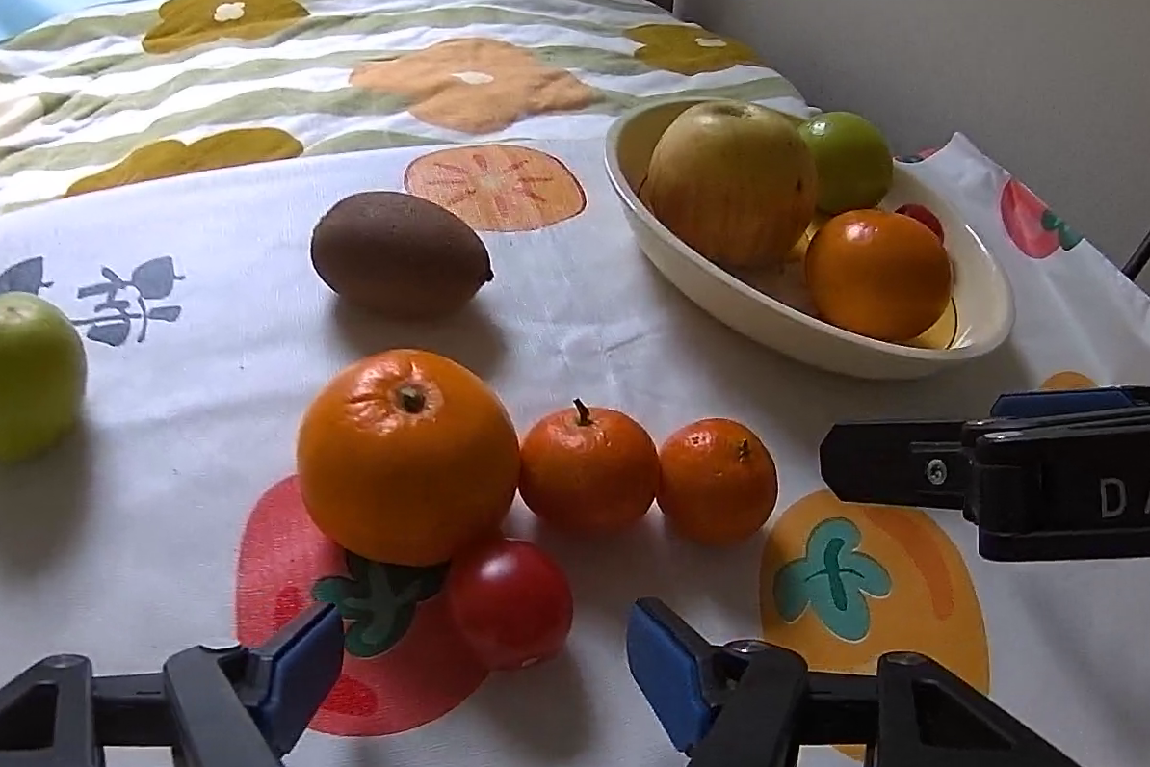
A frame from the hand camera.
Operator: Suppose the green apple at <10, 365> gets packed so it sits right over the small red tomato at <508, 595>. In the photo, does the green apple move left or right?
Robot: right
Operator: In the camera image, which one lacks the other on its left side: the green apple or the large orange at <405, 443>?
Robot: the green apple
Operator: Counting pixel rows from the top of the image, which of the small red tomato at <508, 595> or the kiwi has the lower row index?
Robot: the kiwi
